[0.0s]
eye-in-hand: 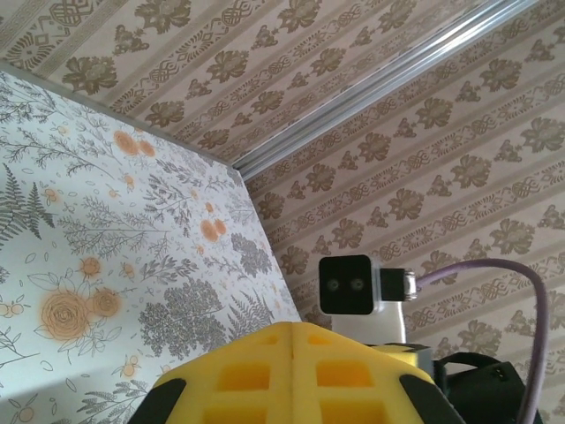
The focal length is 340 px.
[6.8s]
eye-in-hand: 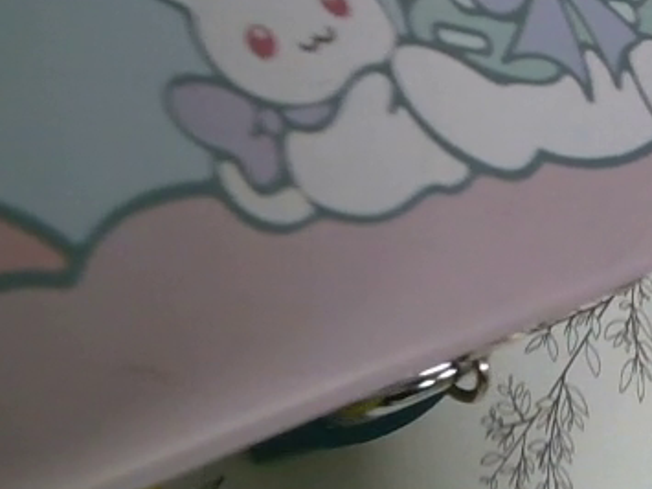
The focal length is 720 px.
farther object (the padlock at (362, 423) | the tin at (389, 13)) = padlock
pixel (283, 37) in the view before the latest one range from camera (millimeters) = 537
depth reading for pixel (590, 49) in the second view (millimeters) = 63
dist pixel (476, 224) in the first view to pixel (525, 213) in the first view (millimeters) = 83
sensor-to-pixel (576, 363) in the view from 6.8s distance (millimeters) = 143
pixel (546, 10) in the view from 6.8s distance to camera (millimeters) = 62
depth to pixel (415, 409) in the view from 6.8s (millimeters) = 125
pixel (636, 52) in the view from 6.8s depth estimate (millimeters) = 65
